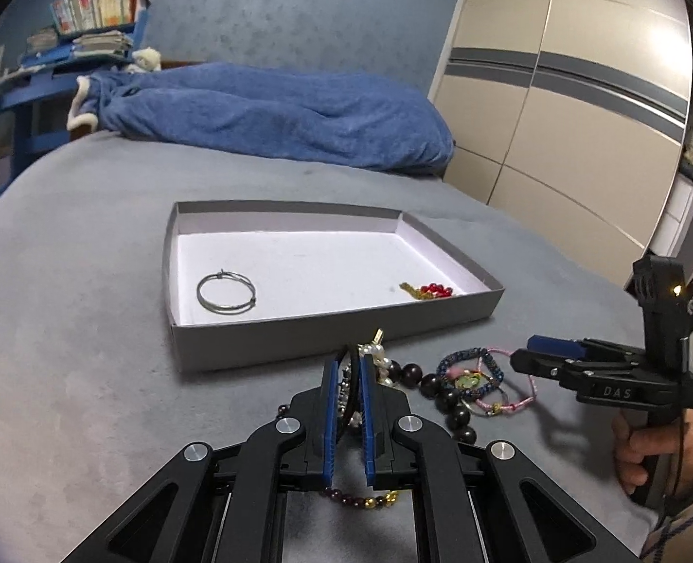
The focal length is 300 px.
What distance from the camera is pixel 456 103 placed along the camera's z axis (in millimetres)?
1660

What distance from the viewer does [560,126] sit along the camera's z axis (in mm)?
1047

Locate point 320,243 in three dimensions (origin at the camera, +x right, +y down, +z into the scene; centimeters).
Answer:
(-2.9, -4.2, 33.1)

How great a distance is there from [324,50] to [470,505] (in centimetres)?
199.0

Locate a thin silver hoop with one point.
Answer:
(225, 291)

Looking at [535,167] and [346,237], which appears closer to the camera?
[346,237]

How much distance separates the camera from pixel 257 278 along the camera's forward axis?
0.245m

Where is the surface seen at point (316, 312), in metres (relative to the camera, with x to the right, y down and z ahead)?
(-0.023, 0.023, 0.228)

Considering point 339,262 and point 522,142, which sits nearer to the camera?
point 339,262

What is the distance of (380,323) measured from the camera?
19.6 centimetres

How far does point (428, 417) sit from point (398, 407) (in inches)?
3.80

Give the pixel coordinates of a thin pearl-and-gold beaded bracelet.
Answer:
[382, 363]

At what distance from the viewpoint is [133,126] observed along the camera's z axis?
2.104 ft

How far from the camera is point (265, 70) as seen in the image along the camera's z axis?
961 mm

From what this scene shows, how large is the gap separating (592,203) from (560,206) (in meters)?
0.176

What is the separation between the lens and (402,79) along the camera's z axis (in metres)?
1.691

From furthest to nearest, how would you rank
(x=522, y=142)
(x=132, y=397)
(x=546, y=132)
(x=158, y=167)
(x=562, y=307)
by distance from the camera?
(x=522, y=142), (x=546, y=132), (x=158, y=167), (x=562, y=307), (x=132, y=397)

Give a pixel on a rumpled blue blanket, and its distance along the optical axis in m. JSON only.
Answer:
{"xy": [271, 113], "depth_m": 0.839}

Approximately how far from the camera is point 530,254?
58.0cm

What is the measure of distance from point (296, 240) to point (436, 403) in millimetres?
223
